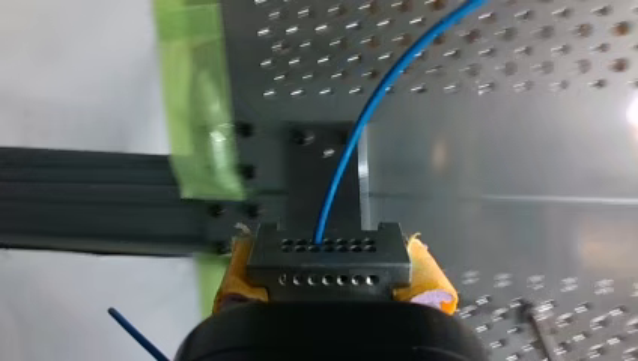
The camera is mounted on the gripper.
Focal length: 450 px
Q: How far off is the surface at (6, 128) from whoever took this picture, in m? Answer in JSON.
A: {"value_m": 0.373}
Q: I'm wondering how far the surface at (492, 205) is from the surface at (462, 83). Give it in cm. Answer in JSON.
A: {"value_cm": 7.9}
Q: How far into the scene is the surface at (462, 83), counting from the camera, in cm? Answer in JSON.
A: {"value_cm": 27.8}
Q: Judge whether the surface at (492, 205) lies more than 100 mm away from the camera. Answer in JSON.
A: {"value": true}
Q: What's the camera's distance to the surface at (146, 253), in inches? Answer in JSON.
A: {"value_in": 14.4}
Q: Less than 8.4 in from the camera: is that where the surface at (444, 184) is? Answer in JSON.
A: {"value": false}
